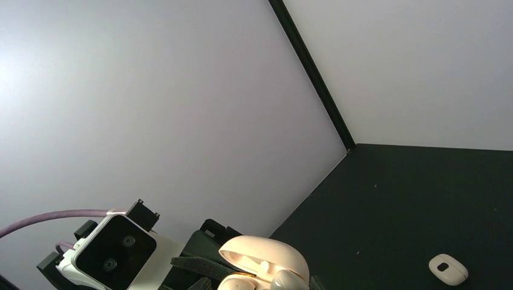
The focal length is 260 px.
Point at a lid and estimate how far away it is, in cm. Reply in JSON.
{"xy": [262, 256], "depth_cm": 12.9}
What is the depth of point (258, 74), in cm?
82.8
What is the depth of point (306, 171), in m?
0.93
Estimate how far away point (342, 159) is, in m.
1.01
